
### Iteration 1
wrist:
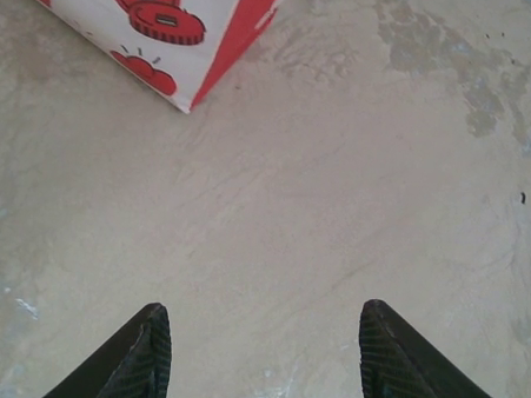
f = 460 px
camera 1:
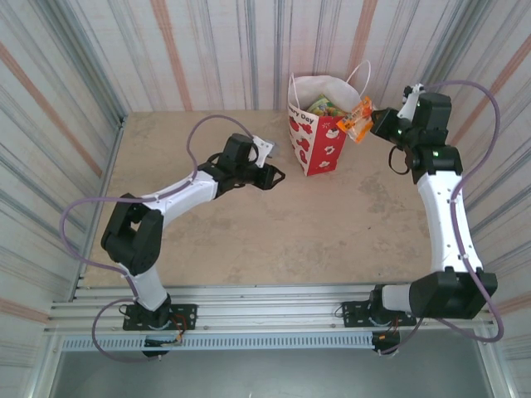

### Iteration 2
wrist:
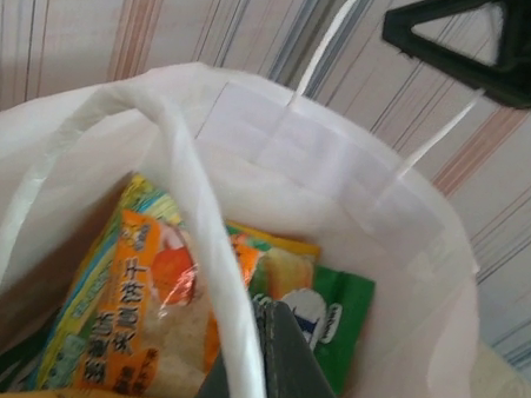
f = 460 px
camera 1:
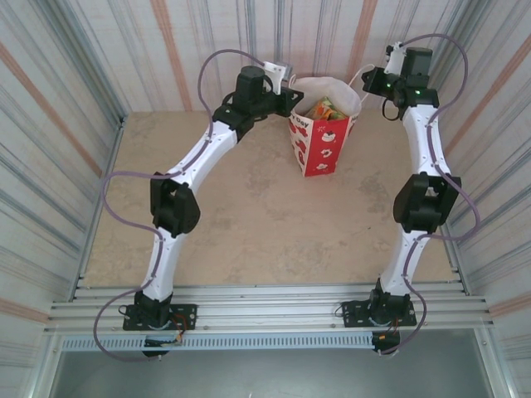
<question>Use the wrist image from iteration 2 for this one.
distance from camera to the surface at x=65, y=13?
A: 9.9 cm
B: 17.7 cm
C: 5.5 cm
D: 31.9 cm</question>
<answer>D</answer>
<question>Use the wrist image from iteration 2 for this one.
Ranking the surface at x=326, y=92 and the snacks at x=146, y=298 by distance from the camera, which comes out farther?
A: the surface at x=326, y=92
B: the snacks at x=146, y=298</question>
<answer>A</answer>
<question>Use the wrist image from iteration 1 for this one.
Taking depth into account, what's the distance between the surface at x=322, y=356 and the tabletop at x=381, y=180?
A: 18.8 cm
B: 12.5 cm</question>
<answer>B</answer>
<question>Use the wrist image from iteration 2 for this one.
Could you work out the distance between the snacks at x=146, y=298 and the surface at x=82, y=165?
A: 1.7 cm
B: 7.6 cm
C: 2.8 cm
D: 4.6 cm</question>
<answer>B</answer>
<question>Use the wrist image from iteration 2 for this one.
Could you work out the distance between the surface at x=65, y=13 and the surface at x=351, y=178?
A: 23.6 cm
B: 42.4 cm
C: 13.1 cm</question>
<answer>A</answer>
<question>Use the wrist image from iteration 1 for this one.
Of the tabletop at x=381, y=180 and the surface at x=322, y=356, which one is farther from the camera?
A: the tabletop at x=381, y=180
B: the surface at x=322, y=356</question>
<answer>A</answer>
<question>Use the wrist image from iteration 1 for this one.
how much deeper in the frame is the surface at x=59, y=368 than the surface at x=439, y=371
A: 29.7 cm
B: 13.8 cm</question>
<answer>B</answer>
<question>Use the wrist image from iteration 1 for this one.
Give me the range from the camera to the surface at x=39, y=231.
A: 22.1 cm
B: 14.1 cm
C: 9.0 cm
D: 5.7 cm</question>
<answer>A</answer>
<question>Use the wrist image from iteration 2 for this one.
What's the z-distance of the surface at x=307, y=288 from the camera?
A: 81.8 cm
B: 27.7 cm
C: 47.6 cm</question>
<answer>B</answer>
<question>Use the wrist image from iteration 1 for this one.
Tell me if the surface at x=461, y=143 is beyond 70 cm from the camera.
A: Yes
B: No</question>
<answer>B</answer>
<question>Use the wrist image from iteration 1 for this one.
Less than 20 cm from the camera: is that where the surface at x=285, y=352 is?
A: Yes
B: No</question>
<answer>B</answer>
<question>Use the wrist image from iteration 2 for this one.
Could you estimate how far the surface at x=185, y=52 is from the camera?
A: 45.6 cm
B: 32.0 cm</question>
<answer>A</answer>
